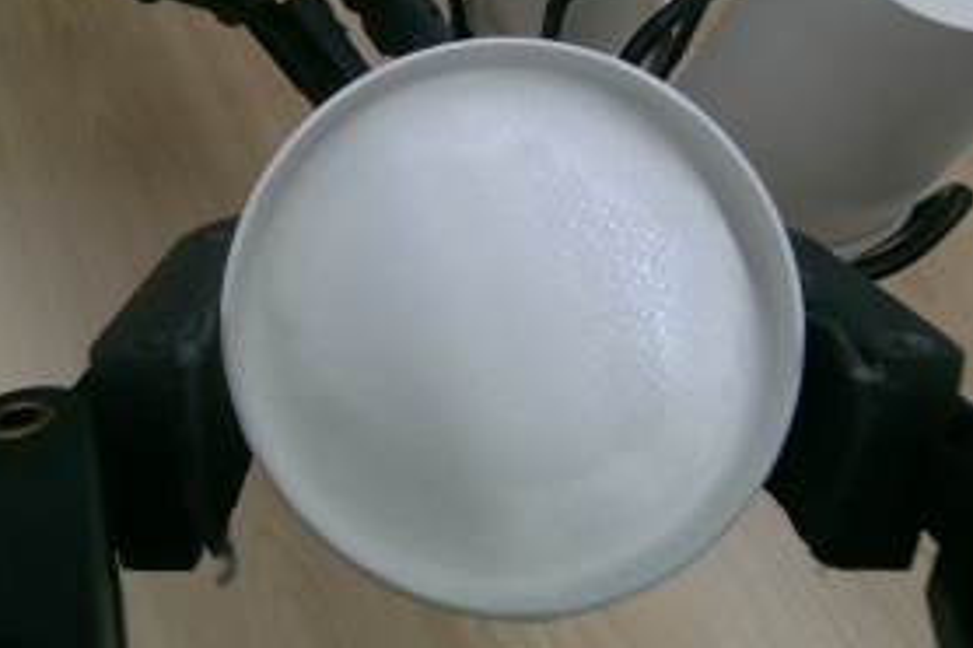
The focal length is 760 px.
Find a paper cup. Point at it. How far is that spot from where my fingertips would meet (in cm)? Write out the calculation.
Where the fingertips would meet: at (485, 271), depth: about 11.2 cm
Paper cup: at (512, 306), depth: about 7.8 cm
Ahead = object depth - fingertip depth = 7.8 - 11.2 = -3.4 cm
Right of the fingertips: about 0.0 cm
Down from the fingertips: about 0.2 cm
Total distance = sqrt(ahead^2 + right^2 + down^2) = sqrt((-3.4)^2 + 0.0^2 + 0.2^2) = 3.4 cm
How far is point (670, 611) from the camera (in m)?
0.27
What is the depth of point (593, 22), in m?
0.27
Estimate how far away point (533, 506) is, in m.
0.07
